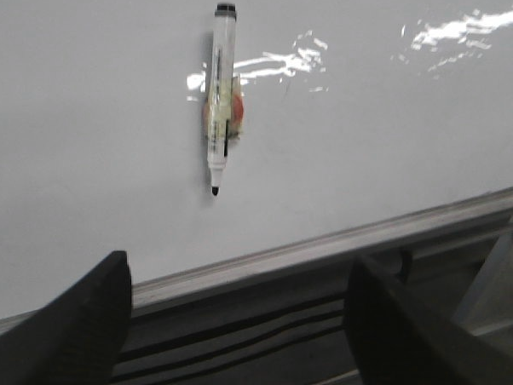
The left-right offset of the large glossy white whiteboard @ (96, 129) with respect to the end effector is 0.10 metres to the left.
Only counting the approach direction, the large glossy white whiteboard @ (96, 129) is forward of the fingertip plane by 0.20 metres.
